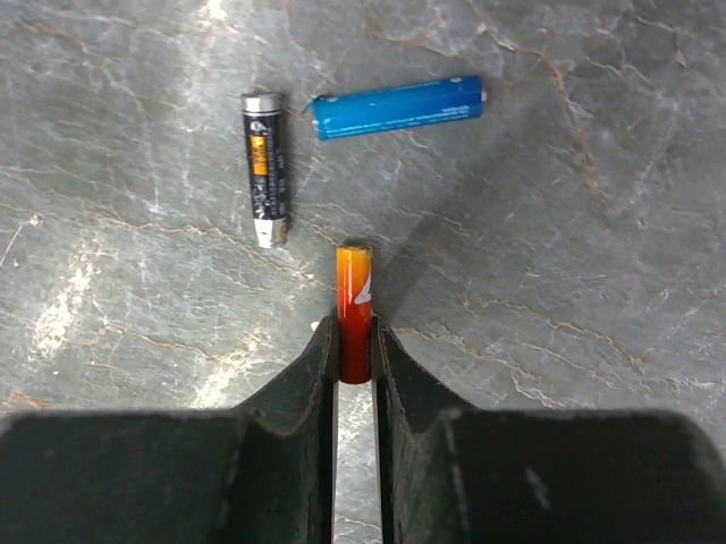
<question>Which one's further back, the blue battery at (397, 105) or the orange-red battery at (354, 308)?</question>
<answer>The orange-red battery</answer>
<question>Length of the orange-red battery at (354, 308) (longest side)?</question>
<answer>0.044 m</answer>
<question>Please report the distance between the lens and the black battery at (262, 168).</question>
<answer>0.118 m</answer>
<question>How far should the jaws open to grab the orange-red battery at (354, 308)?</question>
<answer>0.010 m</answer>
